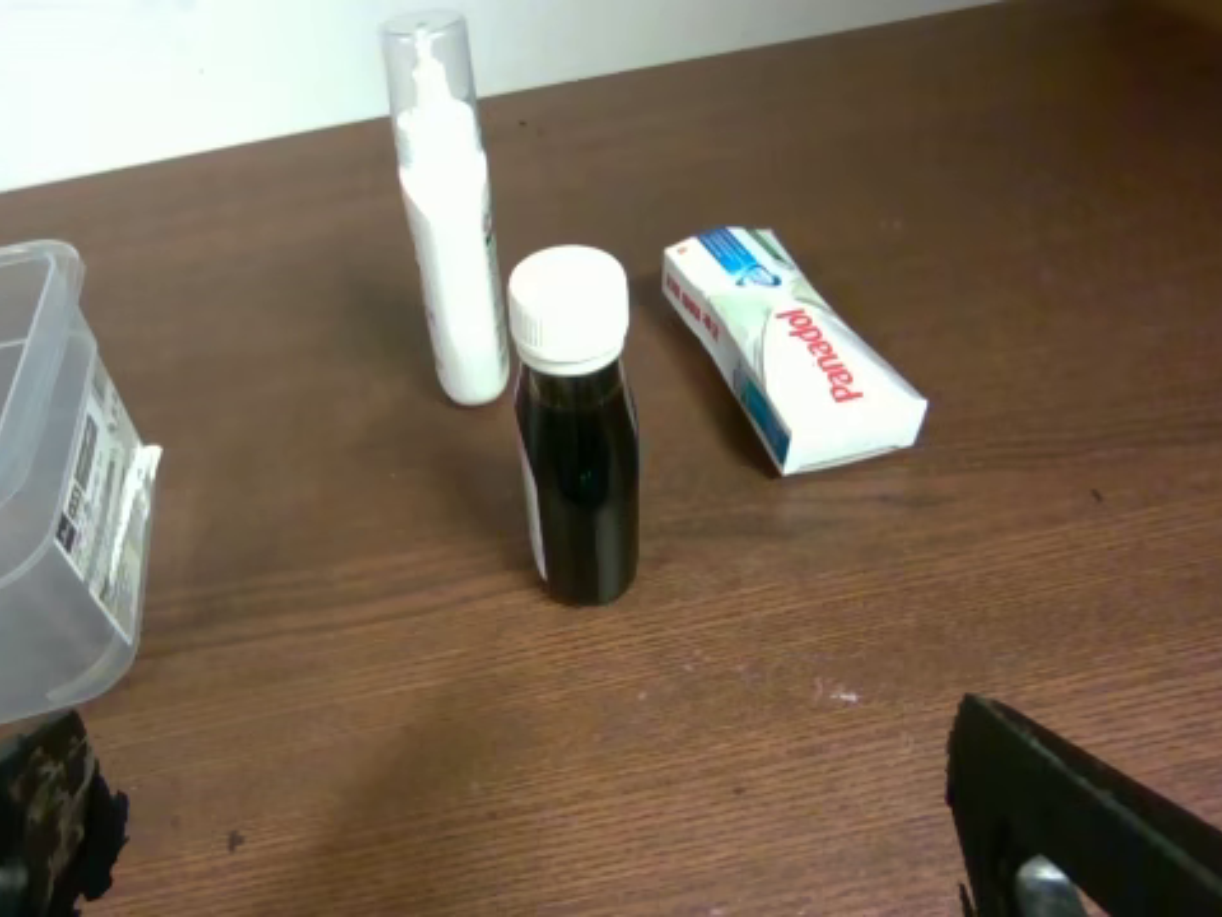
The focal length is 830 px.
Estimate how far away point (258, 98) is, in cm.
55.5
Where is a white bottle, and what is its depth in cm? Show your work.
Pixel: (426, 36)
Edges: (407, 214), (488, 203)
Apparent span = √((488 - 407)² + (214 - 203)²) = 82 px
Actual span ≈ 2.8 cm
Distance from the camera = focal length × actual span / apparent span = 830 × 2.8 / 82 = 28.3 cm
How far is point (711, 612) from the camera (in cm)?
26.3
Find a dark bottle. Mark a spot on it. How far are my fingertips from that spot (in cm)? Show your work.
Where the fingertips would meet: at (487, 759), depth ≈ 9.5 cm
Dark bottle: at (566, 284), depth ≈ 20.6 cm
Ahead = object depth - fingertip depth = 20.6 - 9.5 = 11.1 cm
Right of the fingertips ≈ 1.9 cm
Down from the fingertips ≈ -7.8 cm
Straight-line distance = √(ahead² + right² + down²) = √(11.1² + 1.9² + (-7.8)²) = 13.7 cm
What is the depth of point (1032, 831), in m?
0.07
